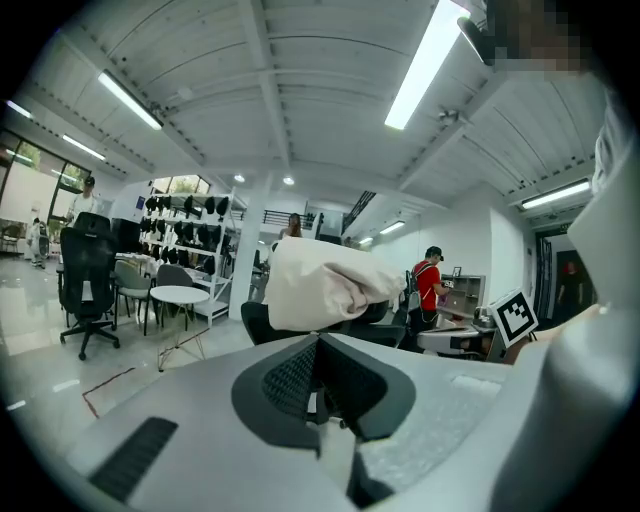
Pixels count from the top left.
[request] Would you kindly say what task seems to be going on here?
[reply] Someone seems to be moving a gripper around a bright workspace, though the exact task isn't clear.
[request] What's the depth to the clothing at (321, 284)? Report lengths in meters. Digits only.
[reply] 0.21
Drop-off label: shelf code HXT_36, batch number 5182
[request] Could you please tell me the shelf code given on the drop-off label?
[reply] HXT_36
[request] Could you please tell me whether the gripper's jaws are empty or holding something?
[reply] They look empty
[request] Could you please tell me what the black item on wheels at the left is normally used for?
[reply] Sitting on at a desk
